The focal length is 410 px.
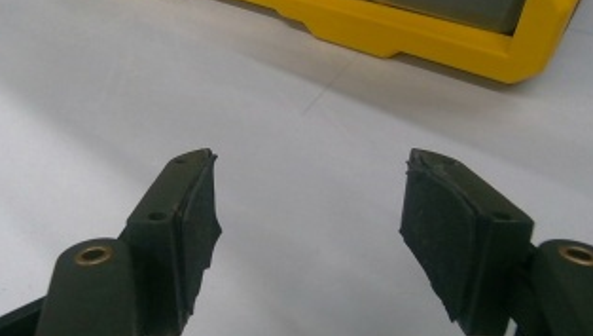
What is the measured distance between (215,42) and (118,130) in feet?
0.293

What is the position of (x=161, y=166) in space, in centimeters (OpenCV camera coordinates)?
(-6.8, -0.1, 20.5)

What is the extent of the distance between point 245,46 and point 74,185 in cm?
13.3

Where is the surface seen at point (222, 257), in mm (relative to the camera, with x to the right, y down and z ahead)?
(-31, 37, 171)

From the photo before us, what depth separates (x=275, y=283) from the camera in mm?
162

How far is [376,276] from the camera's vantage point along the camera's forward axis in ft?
0.527

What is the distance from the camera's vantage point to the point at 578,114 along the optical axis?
204 millimetres

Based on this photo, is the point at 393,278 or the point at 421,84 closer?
the point at 393,278

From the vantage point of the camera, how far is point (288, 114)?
0.222 m

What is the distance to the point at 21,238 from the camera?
183 millimetres

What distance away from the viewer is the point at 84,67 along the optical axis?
0.266 meters

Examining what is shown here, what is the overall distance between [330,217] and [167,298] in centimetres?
11.2

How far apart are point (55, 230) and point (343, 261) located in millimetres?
132

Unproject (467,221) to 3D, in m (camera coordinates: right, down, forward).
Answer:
(0.032, 0.010, 0.080)

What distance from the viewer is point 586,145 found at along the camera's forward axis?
19.3cm

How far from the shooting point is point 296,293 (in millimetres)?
158

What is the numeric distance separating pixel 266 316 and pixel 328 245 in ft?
0.124

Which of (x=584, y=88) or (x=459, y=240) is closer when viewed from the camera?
(x=459, y=240)

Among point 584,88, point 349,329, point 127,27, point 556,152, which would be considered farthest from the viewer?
point 127,27

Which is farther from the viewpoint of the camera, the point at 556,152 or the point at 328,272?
the point at 556,152

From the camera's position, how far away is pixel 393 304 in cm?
15.3

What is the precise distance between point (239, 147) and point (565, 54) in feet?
0.610

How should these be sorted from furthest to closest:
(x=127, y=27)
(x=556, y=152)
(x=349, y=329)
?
1. (x=127, y=27)
2. (x=556, y=152)
3. (x=349, y=329)
